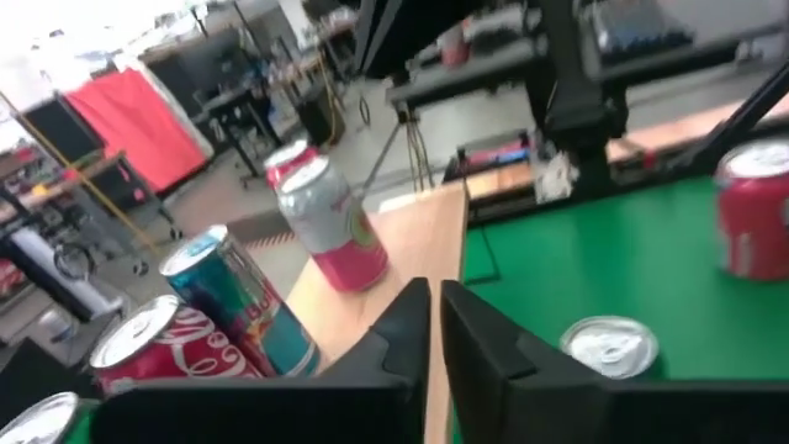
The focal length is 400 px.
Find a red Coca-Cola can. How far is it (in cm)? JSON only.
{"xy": [752, 176], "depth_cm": 33.6}
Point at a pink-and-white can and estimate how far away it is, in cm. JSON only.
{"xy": [322, 210], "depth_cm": 33.6}
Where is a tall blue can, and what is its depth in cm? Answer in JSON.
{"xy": [212, 273], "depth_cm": 26.3}
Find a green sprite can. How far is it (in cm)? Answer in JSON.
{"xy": [53, 423], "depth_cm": 18.8}
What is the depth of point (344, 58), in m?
5.410
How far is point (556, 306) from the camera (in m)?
0.464
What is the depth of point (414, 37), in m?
0.201
